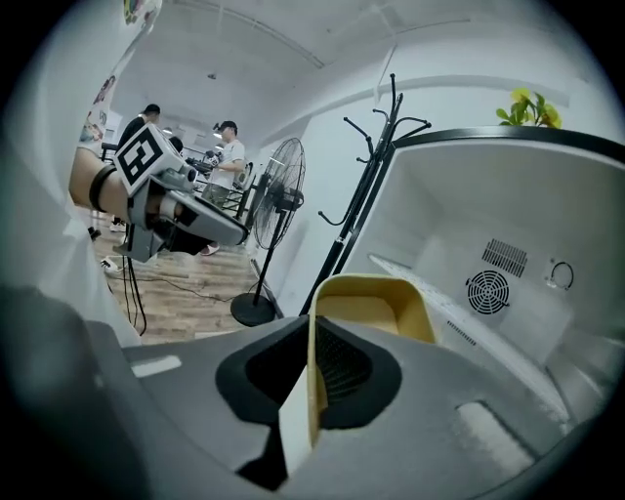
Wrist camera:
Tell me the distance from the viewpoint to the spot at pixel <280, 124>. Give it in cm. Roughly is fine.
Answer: approx. 224 centimeters
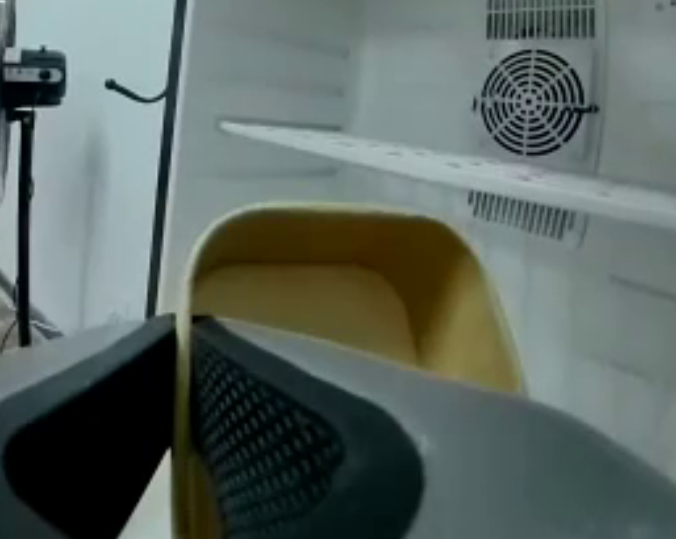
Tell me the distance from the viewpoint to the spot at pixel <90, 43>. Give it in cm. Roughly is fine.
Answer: approx. 89 centimeters
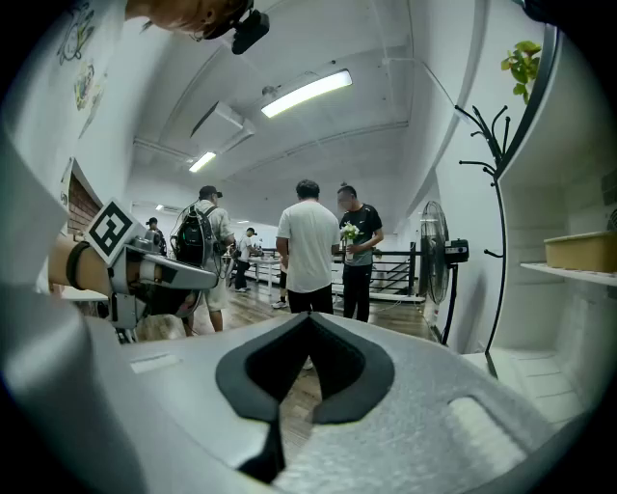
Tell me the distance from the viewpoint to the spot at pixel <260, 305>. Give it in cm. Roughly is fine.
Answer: approx. 261 centimeters
